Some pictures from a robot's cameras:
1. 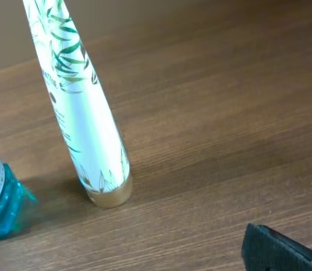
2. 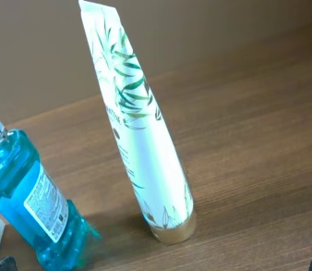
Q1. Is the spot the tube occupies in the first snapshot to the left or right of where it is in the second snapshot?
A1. left

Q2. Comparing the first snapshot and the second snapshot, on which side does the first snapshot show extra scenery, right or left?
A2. right

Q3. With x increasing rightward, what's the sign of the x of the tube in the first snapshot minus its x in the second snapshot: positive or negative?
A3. negative

